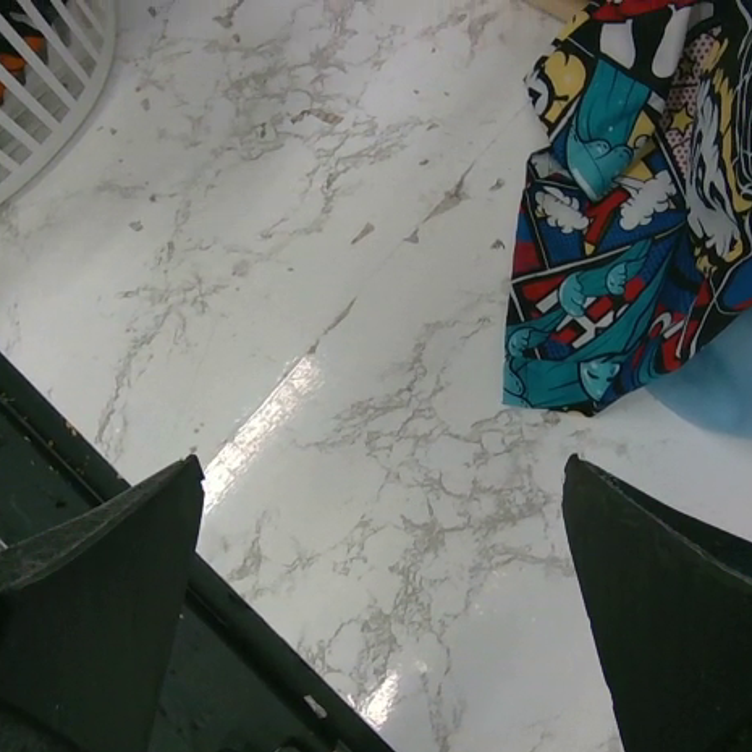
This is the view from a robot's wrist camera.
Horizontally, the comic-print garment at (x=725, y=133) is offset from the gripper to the right.
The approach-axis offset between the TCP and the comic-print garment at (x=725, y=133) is 6.6in.
